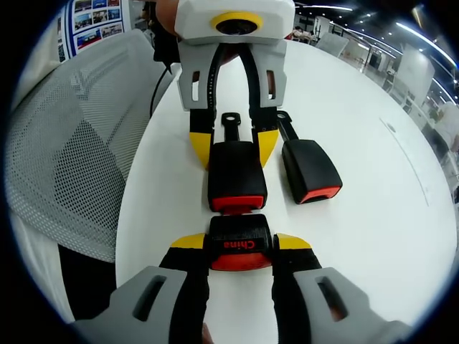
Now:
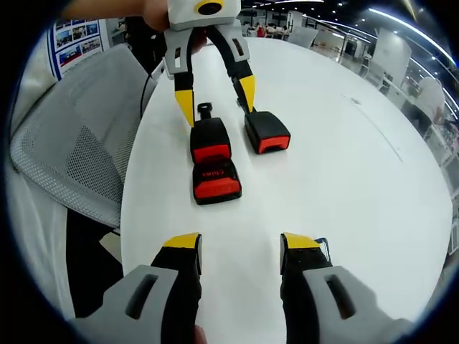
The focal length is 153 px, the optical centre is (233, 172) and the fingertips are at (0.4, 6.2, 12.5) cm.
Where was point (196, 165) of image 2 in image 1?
[215, 217]
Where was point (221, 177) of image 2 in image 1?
[250, 252]
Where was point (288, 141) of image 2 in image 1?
[338, 191]
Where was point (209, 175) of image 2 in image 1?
[234, 247]
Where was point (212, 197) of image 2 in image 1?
[234, 271]
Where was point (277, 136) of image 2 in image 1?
[327, 187]
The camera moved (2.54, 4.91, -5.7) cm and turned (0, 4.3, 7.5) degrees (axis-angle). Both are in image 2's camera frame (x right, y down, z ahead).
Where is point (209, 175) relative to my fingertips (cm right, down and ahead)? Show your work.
Match in image 1: (234, 247)
Lens distortion: small
With the camera's turn undone = (234, 247) rotated by (0, -4.3, -7.5) degrees = (232, 247)
Shift in y = 247 - 175 = 72 px
Pixels from centre = 247 - 172 = 75 px
Depth = (focal length * move down - pixels from centre * move ahead) / shift = (153 * 4.91 - 75 * (-5.7)) / 72 = (751.23 - (-427.5)) / 72 = 1178.73 / 72 = 16.4 cm
Right of the camera = (x - centre x) * depth / focal length = (209 - 233) * 16.4 / 153 = -2.6 cm
Down from the camera = (y - centre y) * depth / focal length = (175 - 172) * 16.4 / 153 = 0.3 cm
From the fingertips = (right, down, depth) - fingertips = (-2.6, 0.3, 16.4) - (0.4, 6.2, 12.5) = (-3.0, -5.9, 3.9) cm
If I closed now, would that point be between the fingertips? no
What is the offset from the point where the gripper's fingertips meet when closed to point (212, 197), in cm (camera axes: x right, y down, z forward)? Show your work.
Match in image 1: (234, 271)
Lens distortion: too large to triangulate
Depth: about 15.5 cm
Right of the camera = (x - centre x) * depth / focal length = (212 - 233) * 15.5 / 153 = -2.1 cm
Down from the camera = (y - centre y) * depth / focal length = (197 - 172) * 15.5 / 153 = 2.5 cm
From the fingertips = (right, down, depth) - fingertips = (-2.1, 2.5, 15.5) - (0.4, 6.2, 12.5) = (-2.5, -3.7, 3.0) cm
If I closed now, would that point be between the fingertips? no
